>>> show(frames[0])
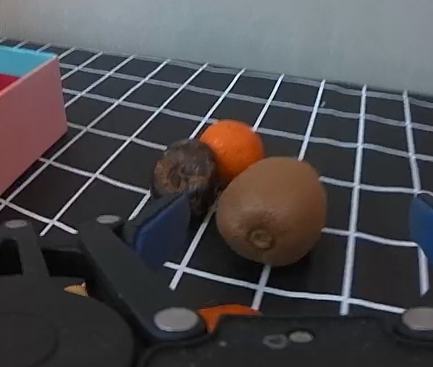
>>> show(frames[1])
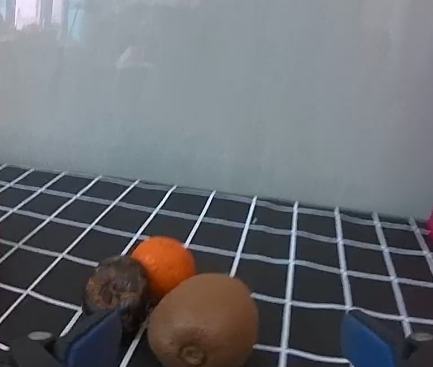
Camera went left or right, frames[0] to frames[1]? right
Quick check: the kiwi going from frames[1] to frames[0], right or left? right
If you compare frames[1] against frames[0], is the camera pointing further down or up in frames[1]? up
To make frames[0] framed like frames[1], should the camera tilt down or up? up
